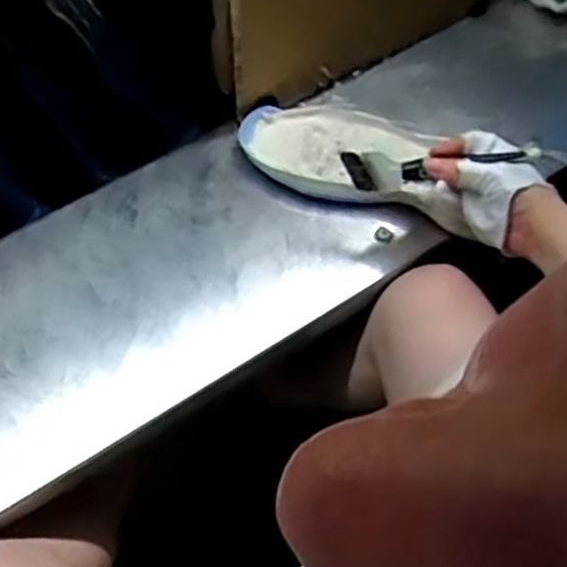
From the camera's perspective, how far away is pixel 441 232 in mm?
762

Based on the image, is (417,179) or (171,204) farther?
(171,204)

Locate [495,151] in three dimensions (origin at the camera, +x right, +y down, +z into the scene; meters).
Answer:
(0.185, -0.114, 0.686)

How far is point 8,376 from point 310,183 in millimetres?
341

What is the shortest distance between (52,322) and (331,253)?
0.281 metres

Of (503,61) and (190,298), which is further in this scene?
(503,61)

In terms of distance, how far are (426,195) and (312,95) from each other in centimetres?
20.6

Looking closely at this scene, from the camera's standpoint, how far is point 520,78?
92.2 cm

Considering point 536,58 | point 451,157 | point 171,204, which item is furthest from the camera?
point 536,58

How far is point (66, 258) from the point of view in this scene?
716 millimetres

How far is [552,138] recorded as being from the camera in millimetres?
878

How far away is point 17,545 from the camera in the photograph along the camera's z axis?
1.991ft

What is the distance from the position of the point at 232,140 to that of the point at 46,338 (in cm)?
28.1

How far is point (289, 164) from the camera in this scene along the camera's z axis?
76.1cm

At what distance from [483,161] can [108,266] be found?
1.143ft

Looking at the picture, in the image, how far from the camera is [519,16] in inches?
35.97

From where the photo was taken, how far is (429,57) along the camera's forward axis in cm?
90.3

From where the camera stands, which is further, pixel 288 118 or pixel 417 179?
pixel 288 118

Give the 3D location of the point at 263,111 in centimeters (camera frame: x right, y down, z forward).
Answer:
(-2.1, -17.6, 79.6)

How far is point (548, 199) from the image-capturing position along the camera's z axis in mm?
636

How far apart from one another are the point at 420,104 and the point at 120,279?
38.1cm

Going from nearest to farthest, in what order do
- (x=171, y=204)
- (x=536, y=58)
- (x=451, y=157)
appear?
(x=451, y=157) → (x=171, y=204) → (x=536, y=58)

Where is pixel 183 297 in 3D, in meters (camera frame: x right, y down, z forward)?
(-0.094, 0.013, 0.703)
